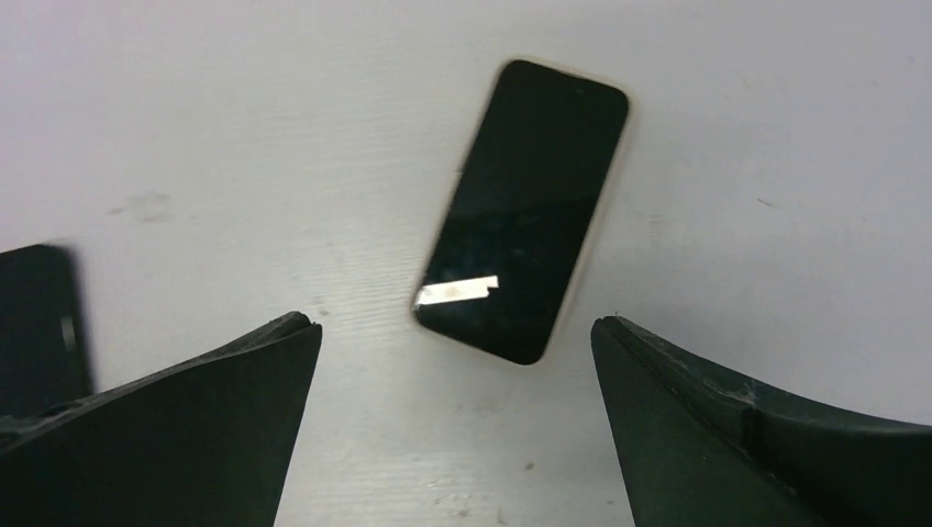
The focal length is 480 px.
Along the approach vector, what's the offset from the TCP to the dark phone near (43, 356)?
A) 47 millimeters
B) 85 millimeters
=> A) 47 millimeters
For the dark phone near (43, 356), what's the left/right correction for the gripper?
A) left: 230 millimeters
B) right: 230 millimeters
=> A) left: 230 millimeters
